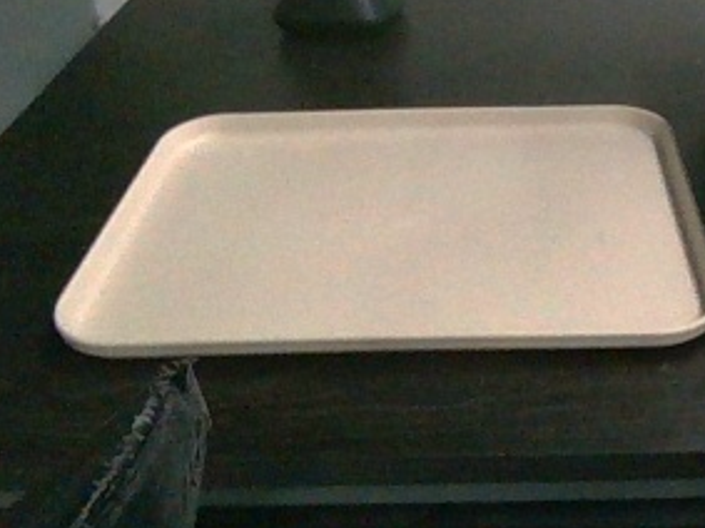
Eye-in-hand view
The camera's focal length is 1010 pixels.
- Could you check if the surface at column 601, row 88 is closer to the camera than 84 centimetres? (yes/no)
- yes
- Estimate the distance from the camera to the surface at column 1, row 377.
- I'd estimate 46.8 centimetres.
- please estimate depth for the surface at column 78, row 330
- Approximately 47.9 centimetres.
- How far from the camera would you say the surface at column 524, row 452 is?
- That's 38.8 centimetres.
